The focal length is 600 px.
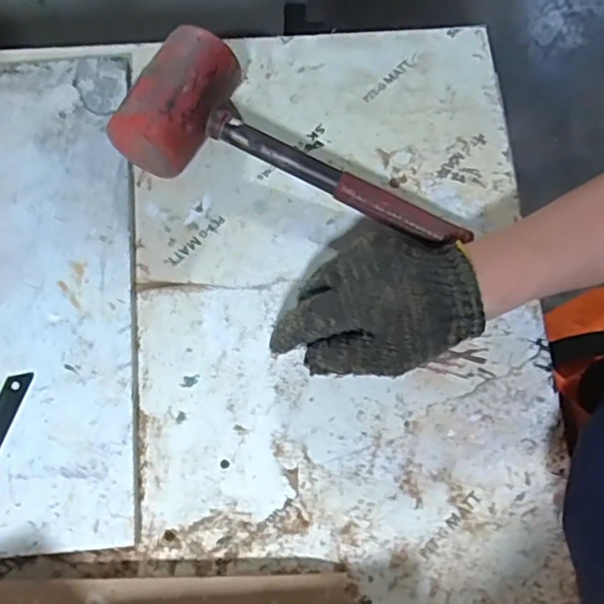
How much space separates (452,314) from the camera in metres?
0.392

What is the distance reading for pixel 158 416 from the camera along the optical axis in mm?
426

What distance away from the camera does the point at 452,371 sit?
44.2cm

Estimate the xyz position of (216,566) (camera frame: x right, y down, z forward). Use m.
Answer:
(-0.057, 0.173, 0.405)

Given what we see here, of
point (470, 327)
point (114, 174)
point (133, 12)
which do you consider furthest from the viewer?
point (133, 12)

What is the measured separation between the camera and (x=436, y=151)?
0.486m

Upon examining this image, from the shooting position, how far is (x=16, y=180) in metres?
0.449

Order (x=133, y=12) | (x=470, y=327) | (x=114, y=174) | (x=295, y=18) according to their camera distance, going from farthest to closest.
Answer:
(x=295, y=18) → (x=133, y=12) → (x=114, y=174) → (x=470, y=327)

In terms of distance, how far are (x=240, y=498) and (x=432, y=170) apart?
28.7 cm

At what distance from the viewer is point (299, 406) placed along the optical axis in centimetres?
43.2

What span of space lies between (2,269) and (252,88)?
0.244 metres

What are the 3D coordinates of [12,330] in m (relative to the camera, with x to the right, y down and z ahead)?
(-0.207, 0.020, 0.424)

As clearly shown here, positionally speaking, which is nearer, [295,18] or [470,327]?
[470,327]

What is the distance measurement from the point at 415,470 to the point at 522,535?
7.8 centimetres

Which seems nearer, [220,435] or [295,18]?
[220,435]

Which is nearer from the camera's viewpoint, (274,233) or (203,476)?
(203,476)

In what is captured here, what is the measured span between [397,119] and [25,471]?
0.383 m

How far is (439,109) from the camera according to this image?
496mm

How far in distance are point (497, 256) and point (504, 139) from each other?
143 millimetres

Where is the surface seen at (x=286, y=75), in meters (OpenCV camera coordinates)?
(-0.013, -0.191, 0.497)

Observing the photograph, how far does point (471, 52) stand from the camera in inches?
20.13

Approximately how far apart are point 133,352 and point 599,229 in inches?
12.55

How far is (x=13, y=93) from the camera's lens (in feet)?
1.537
